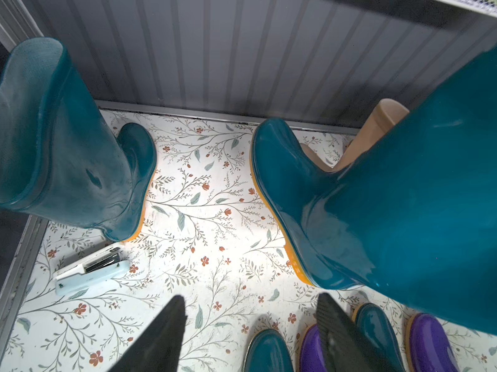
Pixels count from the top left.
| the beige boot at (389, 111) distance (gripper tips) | 302mm |
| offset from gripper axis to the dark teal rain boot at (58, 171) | left by 170mm / up by 15mm |
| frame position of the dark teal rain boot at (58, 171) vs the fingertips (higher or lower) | higher |
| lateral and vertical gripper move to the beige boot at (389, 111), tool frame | right by 190mm / up by 44mm |
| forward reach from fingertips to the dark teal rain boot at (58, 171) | 109mm |
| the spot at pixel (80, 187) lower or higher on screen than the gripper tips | higher |
